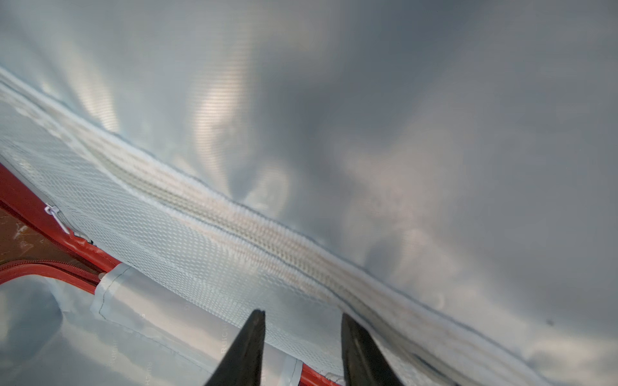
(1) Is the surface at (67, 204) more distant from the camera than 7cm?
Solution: Yes
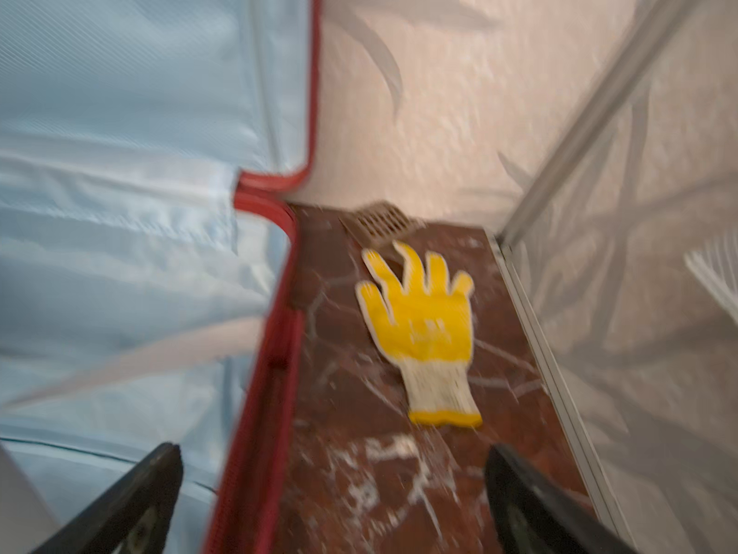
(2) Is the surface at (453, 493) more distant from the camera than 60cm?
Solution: No
